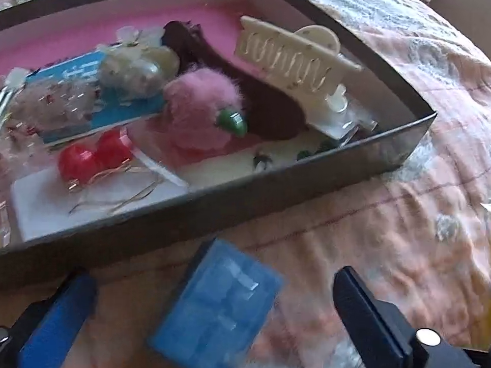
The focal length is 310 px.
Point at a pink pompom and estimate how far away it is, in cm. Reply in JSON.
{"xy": [199, 94], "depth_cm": 12.5}
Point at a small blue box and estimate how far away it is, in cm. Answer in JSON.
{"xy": [227, 291], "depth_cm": 9.4}
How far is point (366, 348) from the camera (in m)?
0.076
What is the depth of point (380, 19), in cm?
28.9
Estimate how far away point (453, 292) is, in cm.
11.7
